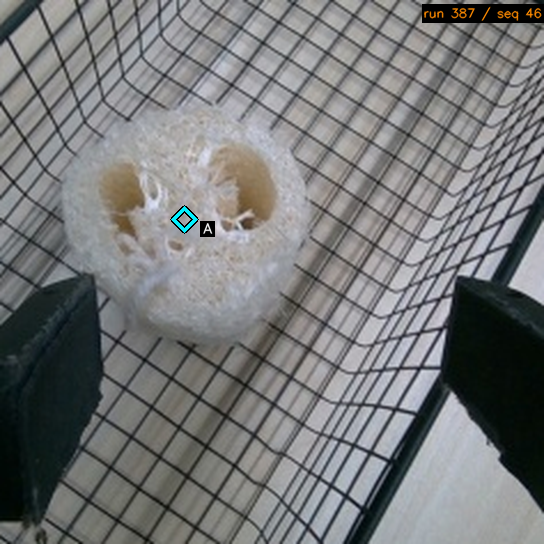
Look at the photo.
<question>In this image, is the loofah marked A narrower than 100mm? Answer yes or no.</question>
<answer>yes</answer>
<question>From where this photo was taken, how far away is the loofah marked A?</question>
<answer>about 121mm</answer>
